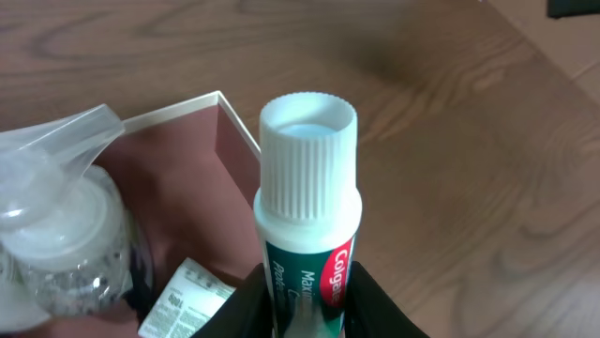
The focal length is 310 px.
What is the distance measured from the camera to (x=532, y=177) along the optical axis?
42.5 cm

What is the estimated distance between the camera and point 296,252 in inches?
2.46

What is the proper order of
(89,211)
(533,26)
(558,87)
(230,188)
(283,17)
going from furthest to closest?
(533,26) → (558,87) → (283,17) → (230,188) → (89,211)

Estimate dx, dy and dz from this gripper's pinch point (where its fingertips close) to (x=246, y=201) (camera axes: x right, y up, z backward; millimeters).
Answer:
(-53, 4, -194)

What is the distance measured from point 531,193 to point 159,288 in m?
0.46

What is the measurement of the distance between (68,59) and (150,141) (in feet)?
0.58

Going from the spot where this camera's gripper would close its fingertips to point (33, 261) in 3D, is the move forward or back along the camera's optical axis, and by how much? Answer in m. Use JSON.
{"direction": "forward", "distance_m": 0.034}

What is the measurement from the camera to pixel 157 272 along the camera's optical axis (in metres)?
0.24

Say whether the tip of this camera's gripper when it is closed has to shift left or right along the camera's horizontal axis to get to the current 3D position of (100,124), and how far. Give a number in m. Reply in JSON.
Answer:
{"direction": "left", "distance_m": 0.077}

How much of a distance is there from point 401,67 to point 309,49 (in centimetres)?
14.6

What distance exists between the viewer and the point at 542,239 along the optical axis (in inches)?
14.81

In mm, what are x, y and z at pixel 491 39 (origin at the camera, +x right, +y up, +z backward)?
(364, 249, -580)

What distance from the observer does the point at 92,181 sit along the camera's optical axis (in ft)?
0.47

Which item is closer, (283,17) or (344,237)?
(344,237)

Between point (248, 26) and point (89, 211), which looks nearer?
point (89, 211)

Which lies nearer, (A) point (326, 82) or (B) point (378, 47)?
(A) point (326, 82)

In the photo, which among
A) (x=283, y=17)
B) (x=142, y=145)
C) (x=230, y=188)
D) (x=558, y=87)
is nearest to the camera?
(x=142, y=145)

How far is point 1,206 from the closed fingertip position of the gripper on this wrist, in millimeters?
98

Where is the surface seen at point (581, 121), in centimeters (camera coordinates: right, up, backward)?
(49.2, 8.5, -53.2)

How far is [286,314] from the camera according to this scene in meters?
0.08

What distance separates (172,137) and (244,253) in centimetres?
11.6

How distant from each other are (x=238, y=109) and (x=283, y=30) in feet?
0.52

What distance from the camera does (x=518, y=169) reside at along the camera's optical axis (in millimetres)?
425

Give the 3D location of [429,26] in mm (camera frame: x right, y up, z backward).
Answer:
(227, 255, -539)

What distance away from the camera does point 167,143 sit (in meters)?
0.24

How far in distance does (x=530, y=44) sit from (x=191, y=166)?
70.6 centimetres

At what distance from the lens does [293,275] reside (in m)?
0.07
